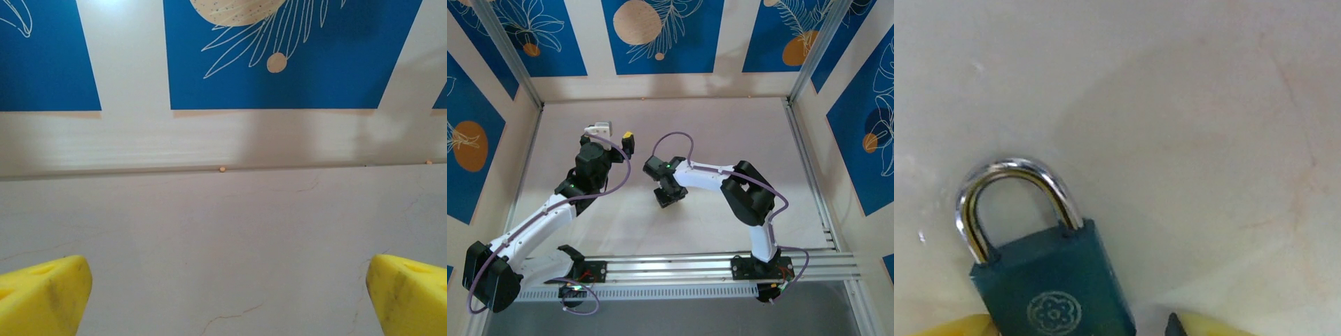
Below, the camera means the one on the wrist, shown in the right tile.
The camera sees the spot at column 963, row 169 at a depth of 0.081 m.
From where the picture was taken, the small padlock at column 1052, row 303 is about 0.085 m away.
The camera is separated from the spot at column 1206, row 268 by 0.092 m.
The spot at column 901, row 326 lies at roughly 0.093 m from the camera.
